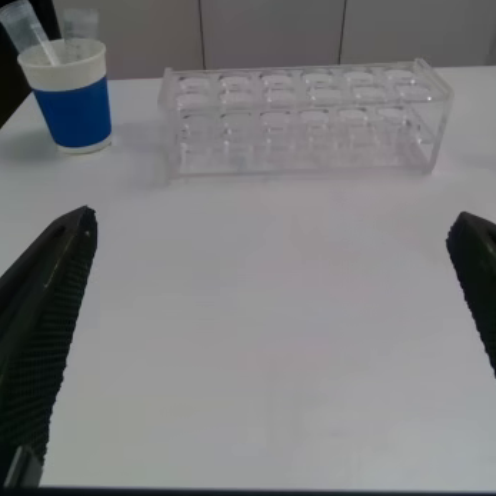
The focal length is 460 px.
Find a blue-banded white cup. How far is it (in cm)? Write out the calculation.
Location: (67, 85)
Edges: (37, 100), (107, 94)
Span in pixels = sqrt((107 - 37)**2 + (100 - 94)**2) = 70 px
Physical span ~ 6.3 cm
Depth = focal length * physical span / span in pixels = 460 * 6.3 / 70 = 41.4 cm
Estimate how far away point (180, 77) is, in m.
0.415
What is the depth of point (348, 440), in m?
0.233
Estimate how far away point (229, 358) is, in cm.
27.2
